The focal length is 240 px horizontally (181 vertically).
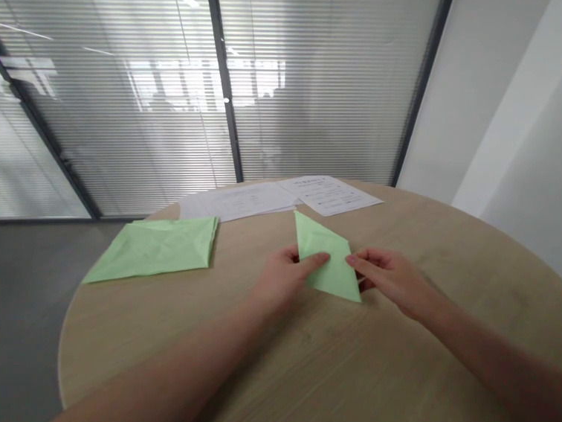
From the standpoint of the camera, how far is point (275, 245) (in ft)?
1.781

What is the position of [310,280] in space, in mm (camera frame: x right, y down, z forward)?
(43, 131, 357)

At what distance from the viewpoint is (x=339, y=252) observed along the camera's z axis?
1.158ft

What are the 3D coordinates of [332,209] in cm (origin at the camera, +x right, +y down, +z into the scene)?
(14.2, -0.9, 64.9)

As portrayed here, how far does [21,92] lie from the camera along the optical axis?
122.8cm

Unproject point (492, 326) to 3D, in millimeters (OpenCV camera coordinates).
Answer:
(280, 201, 327)

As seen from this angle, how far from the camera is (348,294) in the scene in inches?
13.33

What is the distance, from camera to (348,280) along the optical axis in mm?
342

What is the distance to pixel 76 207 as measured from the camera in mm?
1863

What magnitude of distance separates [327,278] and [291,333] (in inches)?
4.04

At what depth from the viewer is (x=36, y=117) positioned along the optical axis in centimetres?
132.7

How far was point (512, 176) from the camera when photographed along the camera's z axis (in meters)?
1.001

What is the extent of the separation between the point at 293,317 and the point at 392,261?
175 millimetres

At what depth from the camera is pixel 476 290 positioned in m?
0.389

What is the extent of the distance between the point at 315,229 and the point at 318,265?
0.069 metres

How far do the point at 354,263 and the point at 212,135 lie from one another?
4.107 meters
